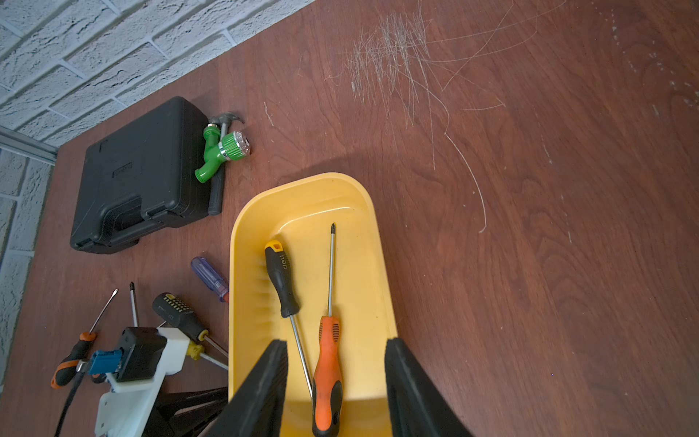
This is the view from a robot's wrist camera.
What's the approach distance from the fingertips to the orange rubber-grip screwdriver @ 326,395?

around 7.9 cm

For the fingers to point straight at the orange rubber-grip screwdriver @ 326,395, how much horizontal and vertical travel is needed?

1.2 cm left; 16.9 cm down

